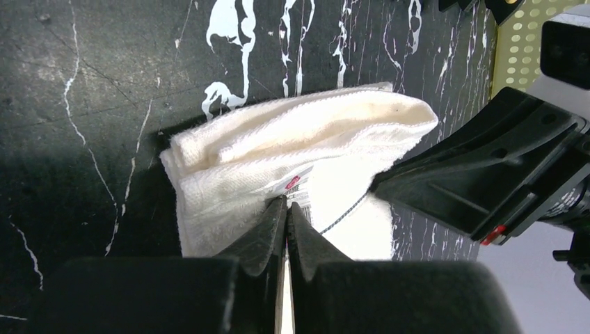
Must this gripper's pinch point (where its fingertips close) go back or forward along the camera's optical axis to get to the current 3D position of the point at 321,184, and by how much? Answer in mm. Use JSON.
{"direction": "forward", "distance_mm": 21}

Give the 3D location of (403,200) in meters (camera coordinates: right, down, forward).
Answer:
(0.081, 0.022, 0.213)

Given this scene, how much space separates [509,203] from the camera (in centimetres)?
20.0

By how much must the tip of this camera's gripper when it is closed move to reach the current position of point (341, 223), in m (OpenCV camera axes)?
(0.037, 0.016, 0.050)

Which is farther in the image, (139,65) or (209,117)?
(209,117)

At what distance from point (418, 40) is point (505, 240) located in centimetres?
16.3

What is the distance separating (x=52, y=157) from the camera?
83 millimetres

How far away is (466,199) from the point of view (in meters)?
0.211

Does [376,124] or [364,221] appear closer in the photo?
[376,124]

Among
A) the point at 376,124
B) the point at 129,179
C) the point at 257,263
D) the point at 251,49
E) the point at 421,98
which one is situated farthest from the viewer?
the point at 421,98

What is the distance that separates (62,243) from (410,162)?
19.6cm

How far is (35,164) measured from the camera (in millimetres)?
81

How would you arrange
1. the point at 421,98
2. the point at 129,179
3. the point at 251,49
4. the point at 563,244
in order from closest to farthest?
the point at 129,179
the point at 251,49
the point at 421,98
the point at 563,244

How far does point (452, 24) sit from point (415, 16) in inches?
3.50

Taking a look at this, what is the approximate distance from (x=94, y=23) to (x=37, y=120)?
3.1 centimetres

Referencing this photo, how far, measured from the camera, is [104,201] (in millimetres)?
95

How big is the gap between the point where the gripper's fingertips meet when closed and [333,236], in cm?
5.9

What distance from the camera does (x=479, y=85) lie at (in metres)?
0.403

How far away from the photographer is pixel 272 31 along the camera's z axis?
13.0cm

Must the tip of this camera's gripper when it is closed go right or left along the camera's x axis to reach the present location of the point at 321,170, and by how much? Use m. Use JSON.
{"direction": "right", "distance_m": 0.019}

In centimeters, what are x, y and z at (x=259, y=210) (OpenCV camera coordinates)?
(-1.3, 1.8, 13.1)

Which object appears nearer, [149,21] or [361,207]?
[149,21]

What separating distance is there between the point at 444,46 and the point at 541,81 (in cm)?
8.7

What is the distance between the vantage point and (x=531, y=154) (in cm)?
18.8

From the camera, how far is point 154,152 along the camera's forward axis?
10.4cm

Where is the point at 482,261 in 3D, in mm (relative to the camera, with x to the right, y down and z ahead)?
(495, 236, 763)

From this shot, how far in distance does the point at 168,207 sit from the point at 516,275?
0.882 metres
